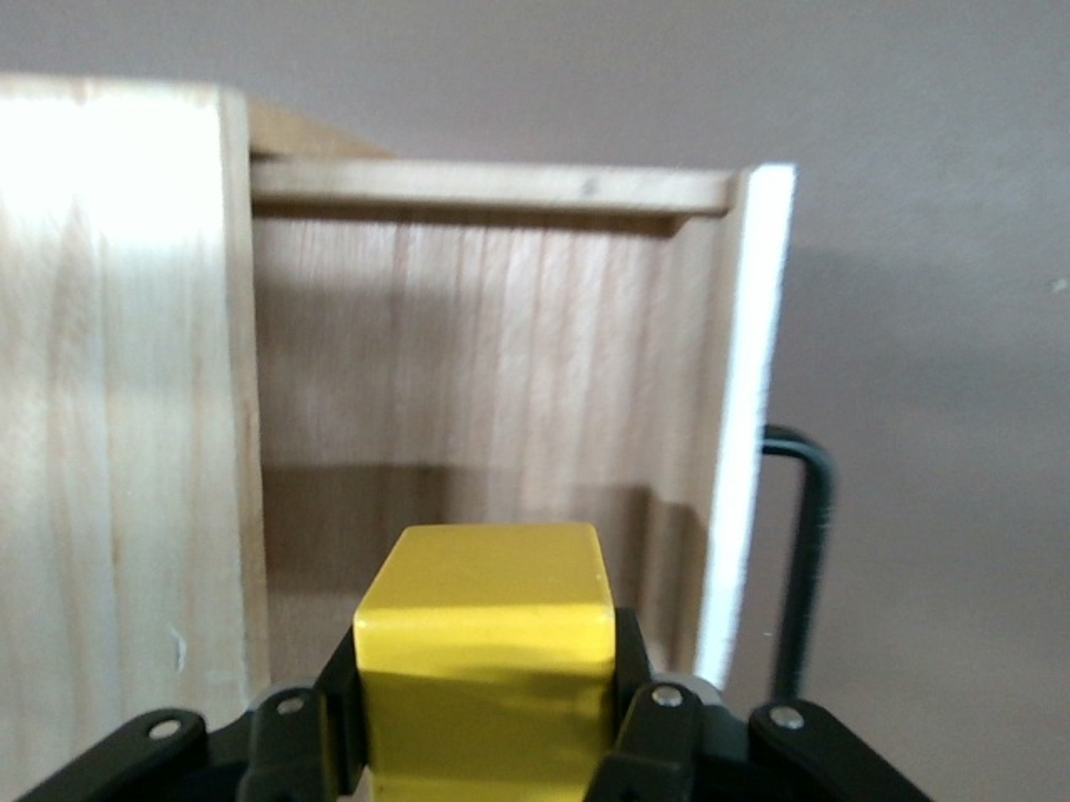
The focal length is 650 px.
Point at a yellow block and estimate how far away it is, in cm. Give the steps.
Location: (485, 622)
Opposite edges: (358, 662), (612, 662)
Size in the image = 612 − 358 = 254 px
Physical size ≈ 5.0 cm
Distance = focal length × physical size ÷ size in the image = 650 × 5.0 ÷ 254 = 12.8 cm
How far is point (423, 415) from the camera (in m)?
0.210
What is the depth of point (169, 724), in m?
0.106
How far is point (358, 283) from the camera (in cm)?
20.0
